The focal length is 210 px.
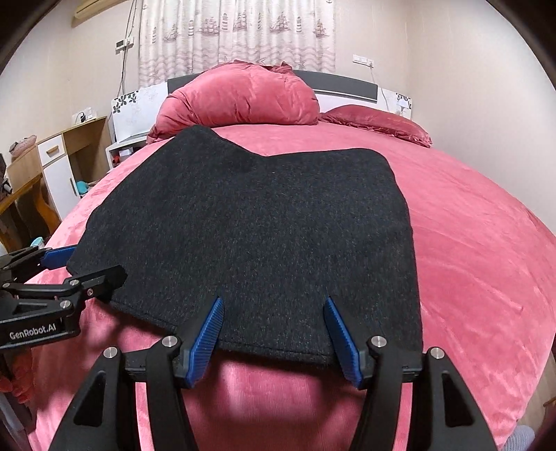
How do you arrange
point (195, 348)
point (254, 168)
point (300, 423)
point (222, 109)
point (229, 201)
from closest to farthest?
point (195, 348) → point (300, 423) → point (229, 201) → point (254, 168) → point (222, 109)

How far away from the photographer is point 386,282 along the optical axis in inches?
4.56

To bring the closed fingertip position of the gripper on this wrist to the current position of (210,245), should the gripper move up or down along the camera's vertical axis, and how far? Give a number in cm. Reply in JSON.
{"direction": "up", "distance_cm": 3.4}

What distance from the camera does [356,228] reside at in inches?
5.90

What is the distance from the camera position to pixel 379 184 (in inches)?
7.35

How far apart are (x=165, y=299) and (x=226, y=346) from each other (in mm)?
53

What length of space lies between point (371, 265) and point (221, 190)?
0.468 ft

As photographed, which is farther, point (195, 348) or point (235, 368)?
point (235, 368)

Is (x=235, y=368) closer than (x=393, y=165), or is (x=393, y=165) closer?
(x=235, y=368)

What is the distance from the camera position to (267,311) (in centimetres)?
11.3

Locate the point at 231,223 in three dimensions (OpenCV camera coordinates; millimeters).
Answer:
(-32, -14, 162)

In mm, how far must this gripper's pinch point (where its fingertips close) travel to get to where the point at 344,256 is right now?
53

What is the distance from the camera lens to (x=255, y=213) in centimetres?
17.0

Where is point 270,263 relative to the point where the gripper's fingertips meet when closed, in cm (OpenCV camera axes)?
(-0.3, -2.2, 0.7)

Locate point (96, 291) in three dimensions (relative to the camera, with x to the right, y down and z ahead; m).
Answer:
(-0.122, 0.035, 0.107)

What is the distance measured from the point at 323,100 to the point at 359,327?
198.3 cm

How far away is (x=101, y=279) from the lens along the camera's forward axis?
0.358 feet

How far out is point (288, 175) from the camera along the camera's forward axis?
0.212 metres

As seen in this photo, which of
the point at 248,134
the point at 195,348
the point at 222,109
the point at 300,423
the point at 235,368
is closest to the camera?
the point at 195,348

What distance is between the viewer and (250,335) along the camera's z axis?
4.06 inches

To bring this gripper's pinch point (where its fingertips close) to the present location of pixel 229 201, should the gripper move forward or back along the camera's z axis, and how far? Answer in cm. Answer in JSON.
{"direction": "forward", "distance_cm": 5.2}

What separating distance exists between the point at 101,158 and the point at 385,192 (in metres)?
2.310

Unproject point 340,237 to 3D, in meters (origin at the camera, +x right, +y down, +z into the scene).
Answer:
(0.048, -0.003, 0.146)

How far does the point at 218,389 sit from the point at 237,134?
0.779 m

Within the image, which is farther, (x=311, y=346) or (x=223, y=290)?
(x=223, y=290)

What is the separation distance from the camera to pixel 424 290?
158 mm

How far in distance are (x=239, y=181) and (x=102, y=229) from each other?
0.140 metres
